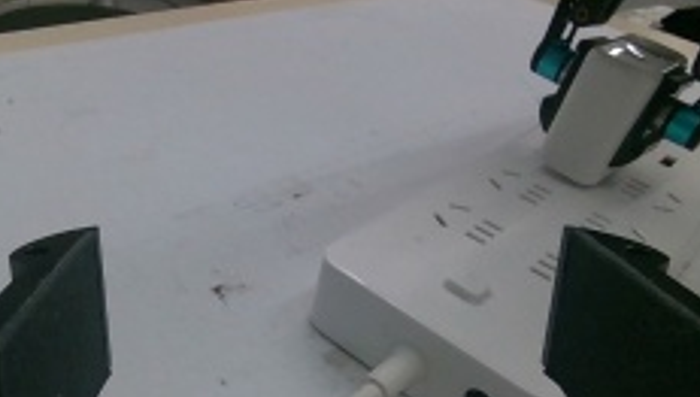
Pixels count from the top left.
For this image, determine the depth of the surface at (x=240, y=280). 24.4 cm, roughly.
What distance is there between the surface at (x=380, y=395) and the surface at (x=531, y=165)? 14.6 cm or so.
From the viewpoint of this shot, is the surface at (x=525, y=204) under 20 cm away? Yes or no? No
I'm wondering how far the surface at (x=559, y=395) is from the surface at (x=113, y=177). ~20.4 cm
